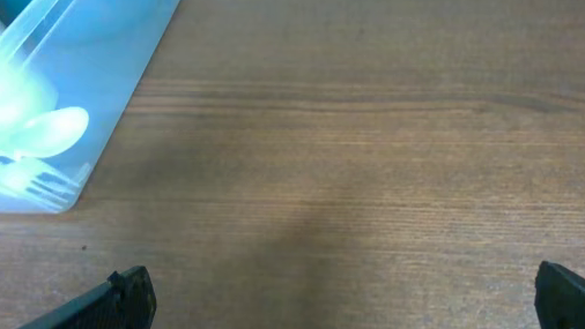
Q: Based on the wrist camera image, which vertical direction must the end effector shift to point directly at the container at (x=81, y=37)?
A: up
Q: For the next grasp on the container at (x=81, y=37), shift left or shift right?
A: left
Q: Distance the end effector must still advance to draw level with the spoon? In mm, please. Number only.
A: 122
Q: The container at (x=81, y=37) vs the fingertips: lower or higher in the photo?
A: higher
